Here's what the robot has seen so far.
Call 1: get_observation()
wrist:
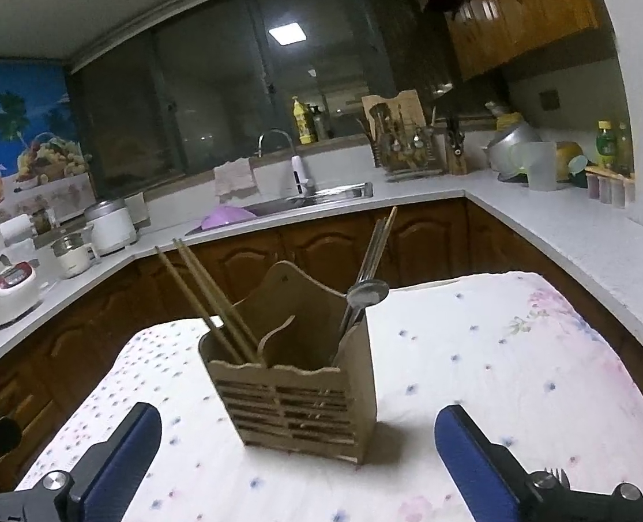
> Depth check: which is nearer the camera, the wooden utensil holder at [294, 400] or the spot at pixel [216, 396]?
wooden utensil holder at [294, 400]
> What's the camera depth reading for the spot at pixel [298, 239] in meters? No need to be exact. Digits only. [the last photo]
1.4
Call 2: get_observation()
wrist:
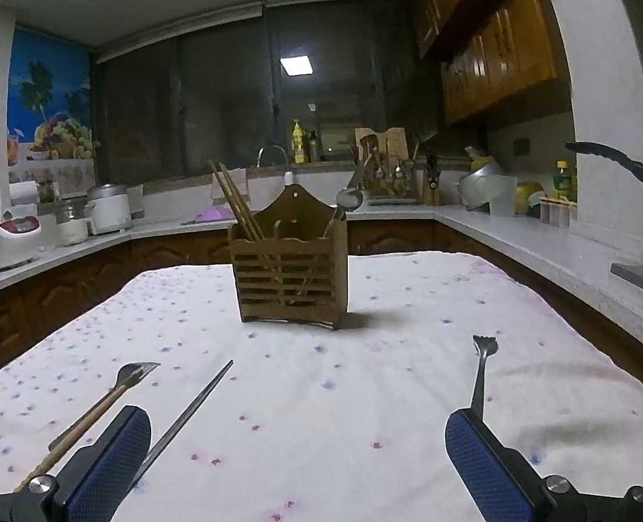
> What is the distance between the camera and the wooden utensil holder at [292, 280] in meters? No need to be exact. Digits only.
0.5
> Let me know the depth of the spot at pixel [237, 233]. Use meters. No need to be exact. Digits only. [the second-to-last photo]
1.4
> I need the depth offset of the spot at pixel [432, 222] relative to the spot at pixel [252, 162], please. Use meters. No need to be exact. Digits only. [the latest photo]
-0.7
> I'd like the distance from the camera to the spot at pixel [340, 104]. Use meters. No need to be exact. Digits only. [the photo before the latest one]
1.8
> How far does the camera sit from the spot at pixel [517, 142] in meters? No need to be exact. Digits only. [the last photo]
1.6
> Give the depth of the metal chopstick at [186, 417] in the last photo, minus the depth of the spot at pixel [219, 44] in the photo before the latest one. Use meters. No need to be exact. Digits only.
-1.5
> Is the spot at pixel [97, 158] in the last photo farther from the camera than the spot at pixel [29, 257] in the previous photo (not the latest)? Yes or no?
yes
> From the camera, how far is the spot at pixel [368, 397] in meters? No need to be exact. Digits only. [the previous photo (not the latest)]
0.3
